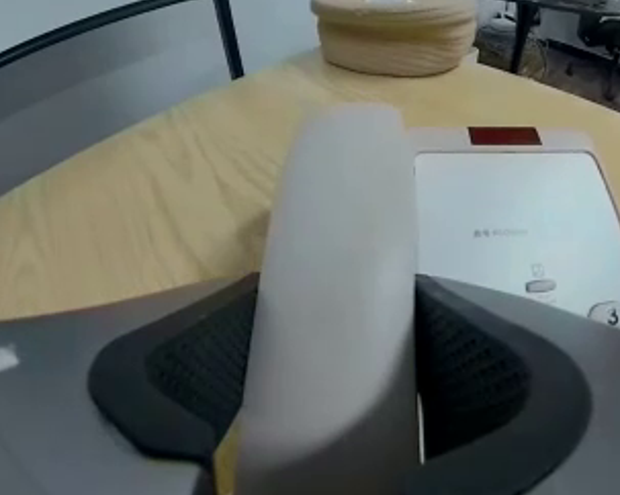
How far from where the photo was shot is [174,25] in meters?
0.592

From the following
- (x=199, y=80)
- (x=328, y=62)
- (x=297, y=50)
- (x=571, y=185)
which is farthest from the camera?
(x=297, y=50)

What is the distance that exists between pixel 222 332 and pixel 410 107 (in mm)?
281

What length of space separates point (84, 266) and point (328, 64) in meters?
0.352

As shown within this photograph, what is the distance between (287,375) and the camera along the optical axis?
3.59 inches

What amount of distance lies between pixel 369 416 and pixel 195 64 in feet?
2.808

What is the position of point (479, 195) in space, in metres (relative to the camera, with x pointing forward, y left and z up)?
(0.129, -0.078, 0.020)

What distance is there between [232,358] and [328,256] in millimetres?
40

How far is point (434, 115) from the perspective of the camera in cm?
26.6

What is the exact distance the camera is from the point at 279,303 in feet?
0.315

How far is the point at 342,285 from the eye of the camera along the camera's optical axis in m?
0.093

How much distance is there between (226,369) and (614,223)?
166mm

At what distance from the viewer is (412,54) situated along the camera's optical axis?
28.6 cm

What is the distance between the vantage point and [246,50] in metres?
0.754

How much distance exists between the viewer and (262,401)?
0.306ft

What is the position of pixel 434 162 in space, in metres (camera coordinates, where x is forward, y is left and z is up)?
(0.141, -0.062, 0.039)

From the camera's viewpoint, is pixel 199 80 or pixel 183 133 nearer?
pixel 183 133

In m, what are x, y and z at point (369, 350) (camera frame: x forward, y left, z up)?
(0.089, -0.016, -0.029)

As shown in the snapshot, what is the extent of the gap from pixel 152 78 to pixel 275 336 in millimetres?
812

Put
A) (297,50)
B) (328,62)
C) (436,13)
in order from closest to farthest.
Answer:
(436,13) < (328,62) < (297,50)

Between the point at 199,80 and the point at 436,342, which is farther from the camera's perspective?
the point at 199,80

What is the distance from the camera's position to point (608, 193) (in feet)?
0.375
